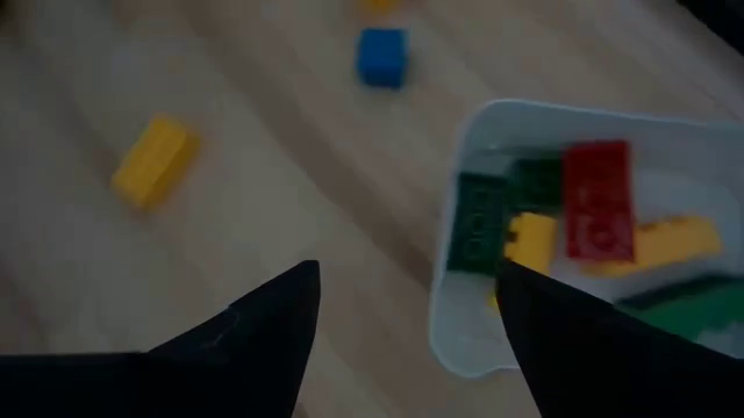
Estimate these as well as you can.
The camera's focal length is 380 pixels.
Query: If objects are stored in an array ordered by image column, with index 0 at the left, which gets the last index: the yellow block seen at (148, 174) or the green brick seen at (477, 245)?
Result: the green brick
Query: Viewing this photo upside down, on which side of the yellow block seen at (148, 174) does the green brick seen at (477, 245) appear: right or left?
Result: left
